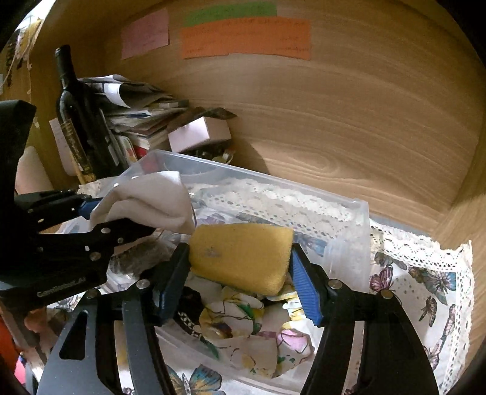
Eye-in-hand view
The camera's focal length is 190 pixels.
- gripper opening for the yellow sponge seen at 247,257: 4.0 cm.
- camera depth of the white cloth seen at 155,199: 12.1 cm.
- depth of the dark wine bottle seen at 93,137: 21.3 cm.
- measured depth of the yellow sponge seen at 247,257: 10.5 cm.
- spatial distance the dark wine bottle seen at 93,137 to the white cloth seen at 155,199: 21.5 cm.
